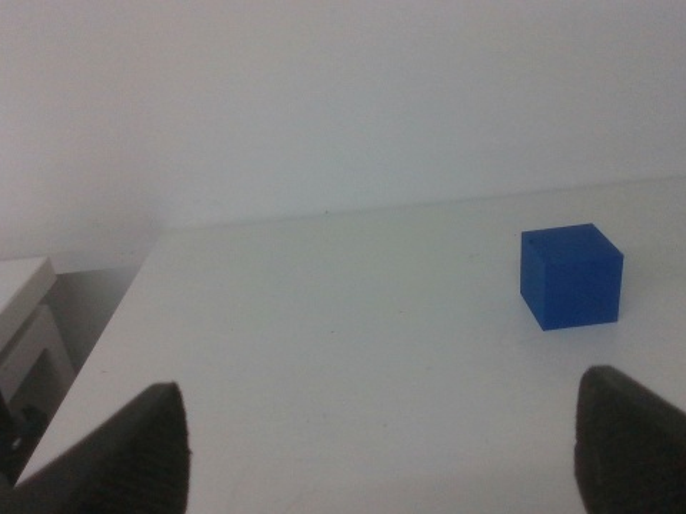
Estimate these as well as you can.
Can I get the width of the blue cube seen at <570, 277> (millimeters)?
Maybe 70 mm.
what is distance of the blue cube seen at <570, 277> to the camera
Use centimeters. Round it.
It's roughly 42 cm from the lens.
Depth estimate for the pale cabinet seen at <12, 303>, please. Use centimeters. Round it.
That's 56 cm.
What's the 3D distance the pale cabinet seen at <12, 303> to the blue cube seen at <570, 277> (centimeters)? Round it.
Around 46 cm, point to point.
